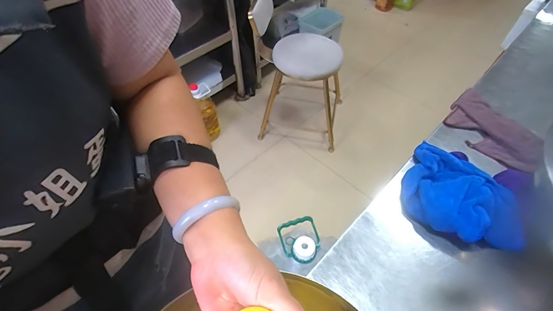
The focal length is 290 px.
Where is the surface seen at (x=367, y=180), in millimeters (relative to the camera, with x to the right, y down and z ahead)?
(458, 125, 1474)

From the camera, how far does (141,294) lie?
0.377 meters

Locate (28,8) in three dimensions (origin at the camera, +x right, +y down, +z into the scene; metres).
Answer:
(-0.124, -0.074, 0.148)

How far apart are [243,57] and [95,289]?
5.485ft

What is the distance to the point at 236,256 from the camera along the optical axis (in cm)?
23.8

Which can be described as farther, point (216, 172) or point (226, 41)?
point (226, 41)

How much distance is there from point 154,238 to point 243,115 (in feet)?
5.223

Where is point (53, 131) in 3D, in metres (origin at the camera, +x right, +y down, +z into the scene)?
(-0.159, -0.017, 0.209)

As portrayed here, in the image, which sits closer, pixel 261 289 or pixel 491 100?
pixel 261 289

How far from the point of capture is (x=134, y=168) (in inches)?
11.11

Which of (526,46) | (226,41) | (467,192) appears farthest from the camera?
(226,41)

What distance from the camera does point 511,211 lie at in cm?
47.8

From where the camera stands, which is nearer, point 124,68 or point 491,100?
point 124,68

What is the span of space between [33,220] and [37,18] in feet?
0.474

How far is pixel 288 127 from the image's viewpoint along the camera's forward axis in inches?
70.35

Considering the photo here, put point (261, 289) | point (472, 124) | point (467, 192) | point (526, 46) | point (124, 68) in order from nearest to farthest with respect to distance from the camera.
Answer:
point (261, 289) < point (124, 68) < point (467, 192) < point (472, 124) < point (526, 46)

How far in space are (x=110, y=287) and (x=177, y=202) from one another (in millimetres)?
148

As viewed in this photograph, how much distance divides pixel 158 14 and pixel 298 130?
149.8cm

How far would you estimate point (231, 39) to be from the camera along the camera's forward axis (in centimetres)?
170.9

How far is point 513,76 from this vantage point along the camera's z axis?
75.5cm

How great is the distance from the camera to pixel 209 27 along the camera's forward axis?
1739 mm

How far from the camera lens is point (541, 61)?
81.2cm

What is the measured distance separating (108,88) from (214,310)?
8.56 inches
